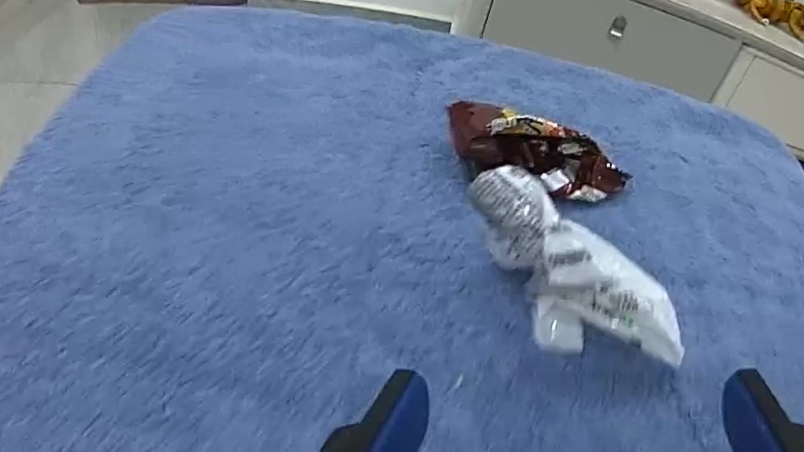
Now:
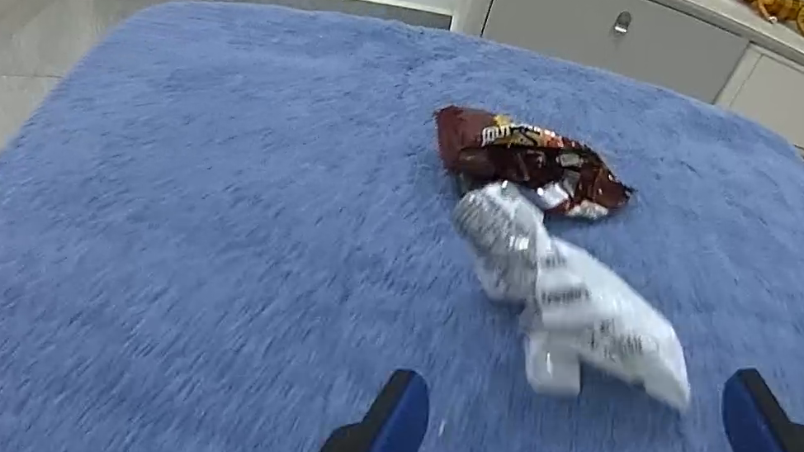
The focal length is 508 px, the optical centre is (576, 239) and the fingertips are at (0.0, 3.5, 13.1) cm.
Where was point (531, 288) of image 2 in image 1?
[539, 253]
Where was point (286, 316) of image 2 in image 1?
[314, 286]
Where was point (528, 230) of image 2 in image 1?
[536, 202]
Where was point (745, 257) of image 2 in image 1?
[734, 239]
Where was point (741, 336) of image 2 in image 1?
[731, 308]
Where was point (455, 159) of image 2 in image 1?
[466, 148]
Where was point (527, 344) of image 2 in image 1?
[535, 310]
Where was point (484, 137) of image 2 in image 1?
[493, 127]
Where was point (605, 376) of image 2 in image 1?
[605, 336]
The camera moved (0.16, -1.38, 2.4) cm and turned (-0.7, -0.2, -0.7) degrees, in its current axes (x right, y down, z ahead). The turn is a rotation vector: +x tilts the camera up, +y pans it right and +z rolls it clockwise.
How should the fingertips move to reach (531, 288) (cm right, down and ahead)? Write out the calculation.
Same point in image 1: (539, 253)
Lens distortion: small
With the camera's turn undone = (539, 253) rotated by (0.7, 0.2, 0.7) degrees = (541, 246)
Shift in y = 246 - 288 = -42 px
Pixels from centre = 246 - 239 = 7 px
Depth = (focal length * move down - pixels from centre * move ahead) / shift = (508 * (-1.38) - 7 * 2.4) / (-42) = (-701.04 - 16.8) / (-42) = -717.84 / (-42) = 17.1 cm
Right of the camera = (x - centre x) * depth / focal length = (531 - 576) * 17.1 / 508 = -1.5 cm
Down from the camera = (y - centre y) * depth / focal length = (288 - 239) * 17.1 / 508 = 1.6 cm
Offset = (right, down, depth) - fingertips = (-1.5, 1.6, 17.1) - (0.0, 3.5, 13.1) = (-1.5, -1.9, 4.0) cm
If I closed now, would that point be between the fingertips? no
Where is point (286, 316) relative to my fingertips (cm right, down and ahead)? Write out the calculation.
Same point in image 1: (314, 286)
Lens distortion: too large to triangulate
Estimated depth ≈ 17.5 cm
Right of the camera ≈ -11.4 cm
Down from the camera ≈ 3.0 cm
Offset = (right, down, depth) - fingertips = (-11.4, 3.0, 17.5) - (0.0, 3.5, 13.1) = (-11.4, -0.5, 4.4) cm
If I closed now, would that point be between the fingertips? no
